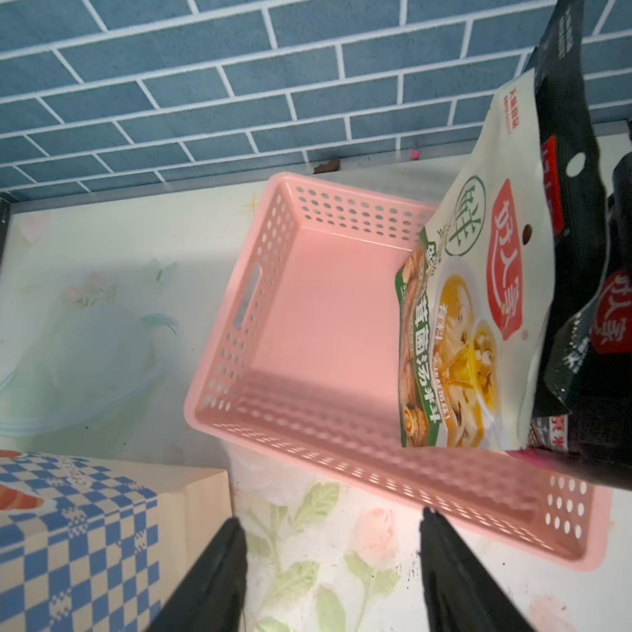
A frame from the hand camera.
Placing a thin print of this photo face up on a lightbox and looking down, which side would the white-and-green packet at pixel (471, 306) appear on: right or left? right
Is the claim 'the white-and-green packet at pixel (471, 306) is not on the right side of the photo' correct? no
